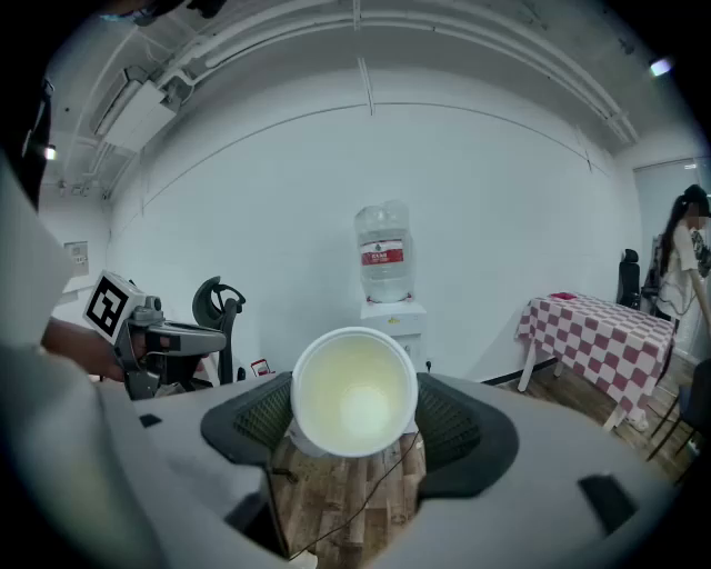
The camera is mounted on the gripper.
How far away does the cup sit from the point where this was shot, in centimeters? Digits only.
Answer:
9.7
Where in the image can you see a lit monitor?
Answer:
can't see any lit monitor
